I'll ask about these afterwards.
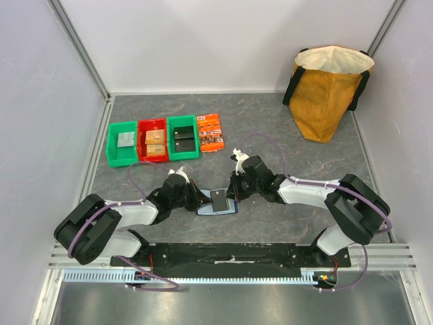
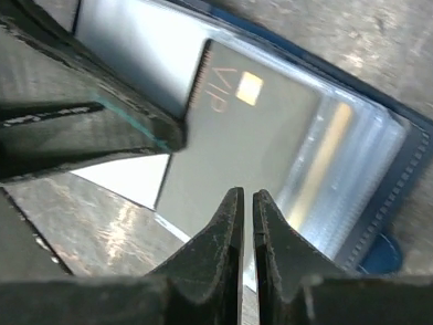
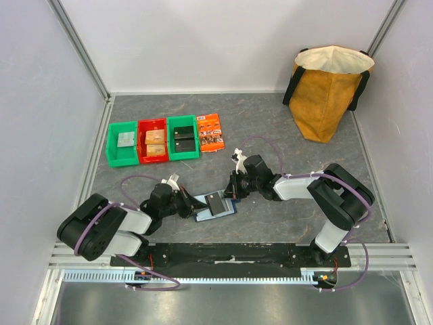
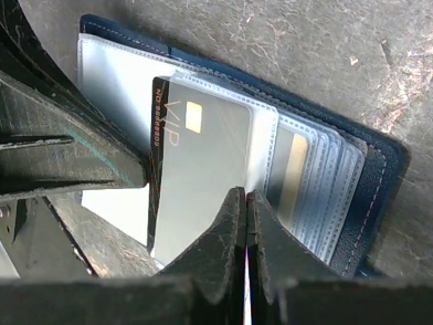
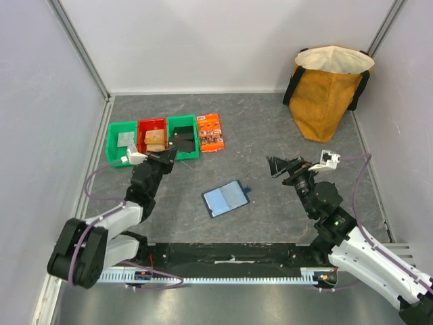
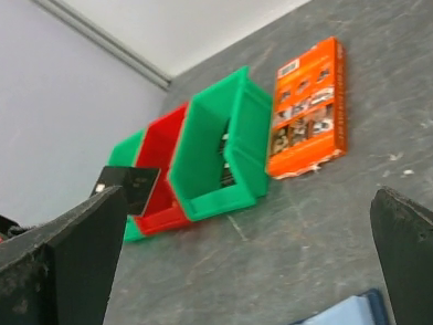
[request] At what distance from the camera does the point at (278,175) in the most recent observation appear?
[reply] Somewhere near 51.2 cm.
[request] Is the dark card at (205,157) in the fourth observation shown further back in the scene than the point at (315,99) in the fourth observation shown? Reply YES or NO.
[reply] YES
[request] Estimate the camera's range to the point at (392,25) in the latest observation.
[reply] 50.1 cm or so.
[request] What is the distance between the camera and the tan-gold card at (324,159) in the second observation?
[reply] Its depth is about 16.1 cm.
